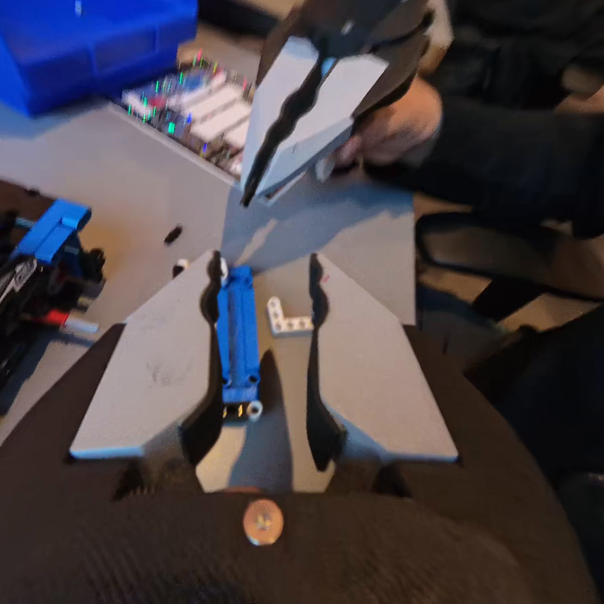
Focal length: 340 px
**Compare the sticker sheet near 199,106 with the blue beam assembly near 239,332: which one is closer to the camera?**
The blue beam assembly, by the look of it.

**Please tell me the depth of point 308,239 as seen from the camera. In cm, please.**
27.0 centimeters from the camera.

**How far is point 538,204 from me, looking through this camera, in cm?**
35.2 centimeters or so.

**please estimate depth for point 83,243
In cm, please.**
Roughly 20.1 centimeters from the viewpoint.

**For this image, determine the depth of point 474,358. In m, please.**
Close to 0.380 meters.

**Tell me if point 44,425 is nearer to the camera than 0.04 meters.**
no

